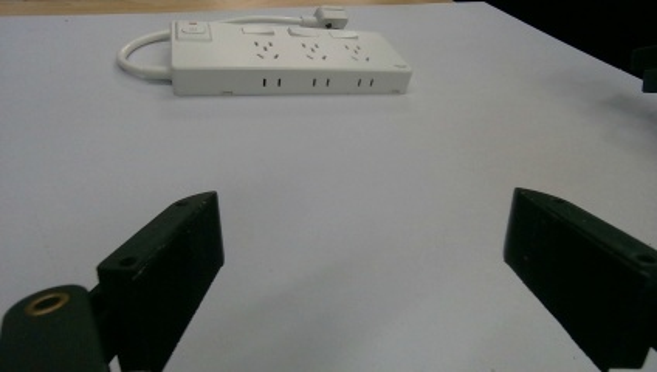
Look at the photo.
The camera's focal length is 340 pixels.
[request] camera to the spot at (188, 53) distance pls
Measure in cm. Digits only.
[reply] 26.8
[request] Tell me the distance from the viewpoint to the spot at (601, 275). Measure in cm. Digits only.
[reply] 6.7
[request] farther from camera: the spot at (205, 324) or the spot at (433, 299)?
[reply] spot at (433, 299)
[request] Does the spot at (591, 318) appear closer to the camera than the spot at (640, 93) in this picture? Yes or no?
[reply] Yes
